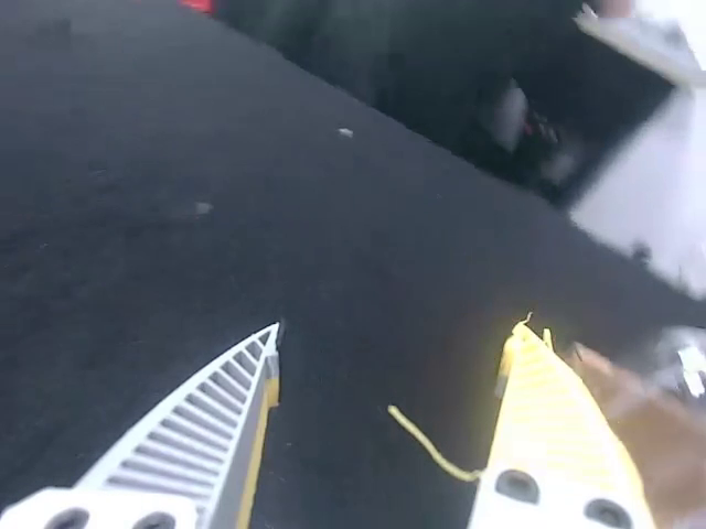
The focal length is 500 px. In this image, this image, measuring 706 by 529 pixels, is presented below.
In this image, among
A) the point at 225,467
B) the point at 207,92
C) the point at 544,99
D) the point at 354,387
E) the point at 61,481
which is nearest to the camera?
the point at 225,467

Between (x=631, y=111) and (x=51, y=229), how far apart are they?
162.9 centimetres

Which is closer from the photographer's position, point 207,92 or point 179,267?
point 179,267

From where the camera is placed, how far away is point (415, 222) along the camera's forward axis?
33.1cm

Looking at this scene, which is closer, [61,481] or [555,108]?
[61,481]

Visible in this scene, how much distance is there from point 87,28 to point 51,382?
0.281 metres

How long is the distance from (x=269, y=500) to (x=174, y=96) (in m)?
0.261

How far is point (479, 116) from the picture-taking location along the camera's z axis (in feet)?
2.295

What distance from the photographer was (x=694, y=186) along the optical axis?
1466 mm

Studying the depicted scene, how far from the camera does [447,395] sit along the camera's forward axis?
0.797 feet

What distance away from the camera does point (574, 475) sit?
0.080 meters

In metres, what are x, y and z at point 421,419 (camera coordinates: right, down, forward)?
(0.037, 0.073, 0.228)

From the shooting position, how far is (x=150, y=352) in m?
0.203

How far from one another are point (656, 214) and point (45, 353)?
69.16 inches

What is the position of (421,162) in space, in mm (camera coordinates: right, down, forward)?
(63, -74, 388)

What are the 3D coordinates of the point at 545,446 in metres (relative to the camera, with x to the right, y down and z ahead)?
(0.036, 0.033, 0.087)

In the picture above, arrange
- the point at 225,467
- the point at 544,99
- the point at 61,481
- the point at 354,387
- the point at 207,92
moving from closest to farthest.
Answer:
the point at 225,467 → the point at 61,481 → the point at 354,387 → the point at 207,92 → the point at 544,99

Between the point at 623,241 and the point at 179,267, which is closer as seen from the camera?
the point at 179,267

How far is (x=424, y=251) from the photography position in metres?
0.313

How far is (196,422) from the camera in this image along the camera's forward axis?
0.093 metres

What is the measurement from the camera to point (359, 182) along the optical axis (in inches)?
13.39

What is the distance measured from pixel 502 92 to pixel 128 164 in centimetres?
53.4

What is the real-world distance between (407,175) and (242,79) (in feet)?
0.473
